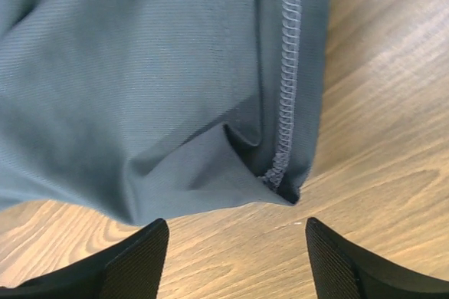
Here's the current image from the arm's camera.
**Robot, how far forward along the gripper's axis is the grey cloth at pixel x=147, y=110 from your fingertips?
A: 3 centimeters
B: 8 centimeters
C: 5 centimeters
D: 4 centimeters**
C

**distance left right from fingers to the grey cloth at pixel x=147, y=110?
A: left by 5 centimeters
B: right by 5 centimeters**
A

